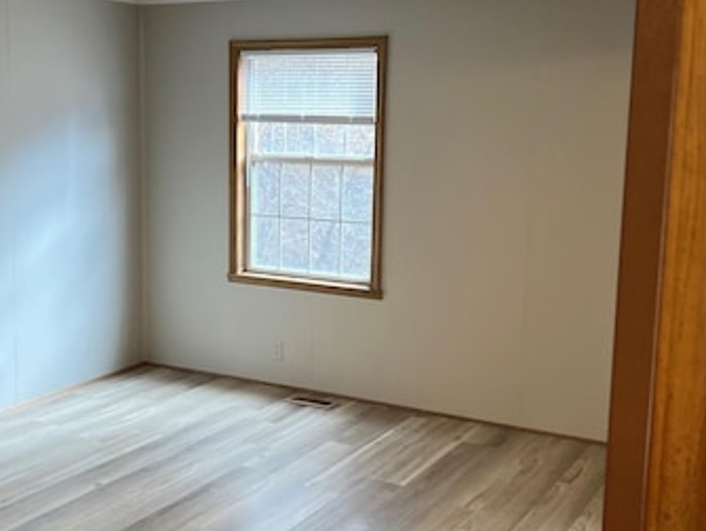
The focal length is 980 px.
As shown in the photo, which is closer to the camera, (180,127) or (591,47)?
(591,47)

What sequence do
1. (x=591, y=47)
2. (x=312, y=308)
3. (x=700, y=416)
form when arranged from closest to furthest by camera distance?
(x=700, y=416) < (x=591, y=47) < (x=312, y=308)

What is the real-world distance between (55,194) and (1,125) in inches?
23.8

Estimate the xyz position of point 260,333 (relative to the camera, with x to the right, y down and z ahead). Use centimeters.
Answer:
(-60, 44, 626)

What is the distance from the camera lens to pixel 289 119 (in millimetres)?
5993

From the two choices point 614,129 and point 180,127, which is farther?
point 180,127

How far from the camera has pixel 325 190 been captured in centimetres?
598

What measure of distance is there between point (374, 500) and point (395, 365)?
150 cm

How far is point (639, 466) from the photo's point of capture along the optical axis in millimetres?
763

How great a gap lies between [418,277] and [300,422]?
1.08m

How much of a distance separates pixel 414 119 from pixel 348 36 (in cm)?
63

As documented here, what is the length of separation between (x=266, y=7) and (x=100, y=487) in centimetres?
305

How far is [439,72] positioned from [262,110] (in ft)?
3.94

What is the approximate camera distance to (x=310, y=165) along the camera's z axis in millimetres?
6001

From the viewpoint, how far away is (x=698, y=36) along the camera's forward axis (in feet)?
2.22

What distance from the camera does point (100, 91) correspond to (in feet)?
19.7

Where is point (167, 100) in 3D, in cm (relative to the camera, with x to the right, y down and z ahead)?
(-121, -108, 630)

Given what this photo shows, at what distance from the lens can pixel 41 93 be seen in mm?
5509

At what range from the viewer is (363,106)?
227 inches

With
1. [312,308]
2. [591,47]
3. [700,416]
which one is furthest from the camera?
[312,308]

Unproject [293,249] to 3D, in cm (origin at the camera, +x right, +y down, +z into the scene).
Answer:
(-38, -10, 617)

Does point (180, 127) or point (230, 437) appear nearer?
point (230, 437)

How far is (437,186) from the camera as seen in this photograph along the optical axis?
18.3 ft
